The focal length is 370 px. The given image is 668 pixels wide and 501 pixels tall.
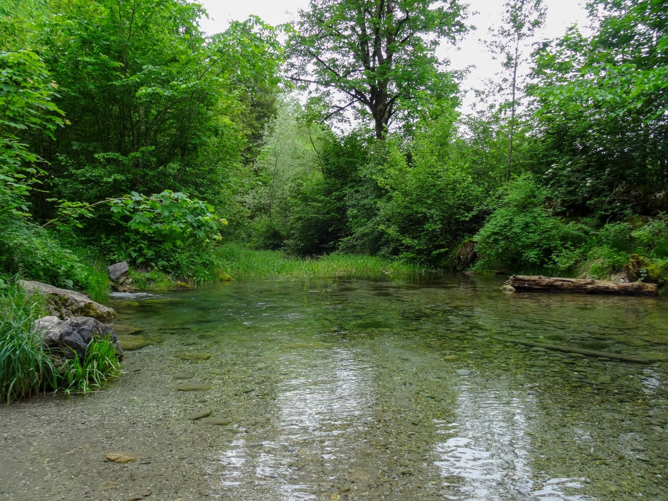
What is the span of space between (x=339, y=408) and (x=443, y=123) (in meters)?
15.3

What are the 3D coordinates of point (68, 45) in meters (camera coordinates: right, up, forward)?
(-6.97, 5.38, 9.70)

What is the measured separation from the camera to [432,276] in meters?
13.9

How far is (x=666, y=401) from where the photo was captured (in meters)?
3.27

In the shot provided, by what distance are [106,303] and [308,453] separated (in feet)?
23.1

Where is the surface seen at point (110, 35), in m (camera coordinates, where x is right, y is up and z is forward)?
(-5.98, 5.74, 9.87)

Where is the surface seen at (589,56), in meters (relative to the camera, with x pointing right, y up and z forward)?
(8.14, 6.19, 11.77)

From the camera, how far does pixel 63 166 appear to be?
10.9 metres

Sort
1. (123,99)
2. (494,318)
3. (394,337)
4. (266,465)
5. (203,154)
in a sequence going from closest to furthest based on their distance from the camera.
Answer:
(266,465) < (394,337) < (494,318) < (123,99) < (203,154)

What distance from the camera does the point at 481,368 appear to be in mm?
4203

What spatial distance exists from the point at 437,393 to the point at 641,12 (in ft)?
43.6

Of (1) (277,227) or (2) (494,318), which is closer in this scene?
(2) (494,318)

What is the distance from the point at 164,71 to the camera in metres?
9.90

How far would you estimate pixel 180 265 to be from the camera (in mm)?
11438

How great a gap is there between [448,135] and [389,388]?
14.8 metres

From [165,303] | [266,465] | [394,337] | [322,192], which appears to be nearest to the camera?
[266,465]

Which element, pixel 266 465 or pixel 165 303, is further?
pixel 165 303

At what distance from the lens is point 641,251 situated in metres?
9.58

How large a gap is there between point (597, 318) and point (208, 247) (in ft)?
41.3

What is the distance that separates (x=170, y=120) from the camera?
469 inches

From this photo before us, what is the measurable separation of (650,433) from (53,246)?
868 centimetres

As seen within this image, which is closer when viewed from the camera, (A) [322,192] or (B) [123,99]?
(B) [123,99]

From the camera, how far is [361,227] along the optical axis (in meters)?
19.5
